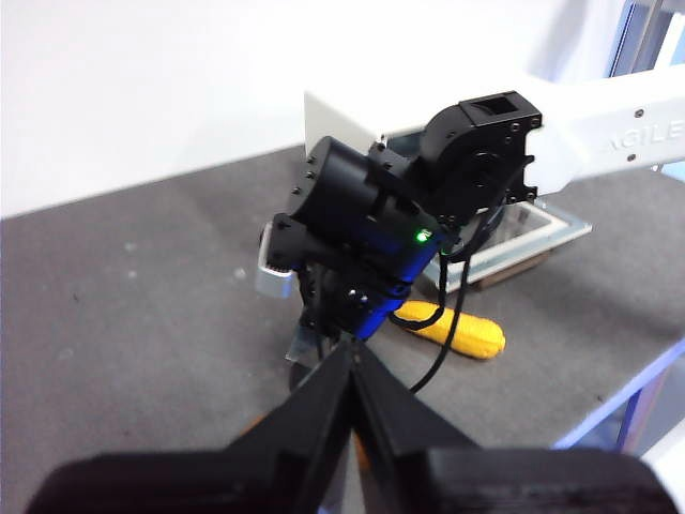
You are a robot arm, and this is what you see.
Prompt: Tell me the distance from the viewpoint to the spot at pixel (608,144). Answer in mm.
Response: About 338 millimeters

Prompt: Tell me the distance from the viewpoint to the spot at pixel (110,255). Answer in mm.
Response: About 715 millimeters

Prompt: Tell me the distance from the viewpoint to the spot at pixel (329,293). Answer in mm.
Response: About 370 millimeters

Prompt: Tell me the distance from the viewpoint to the spot at pixel (363,287). Answer in mm.
Response: About 364 millimeters

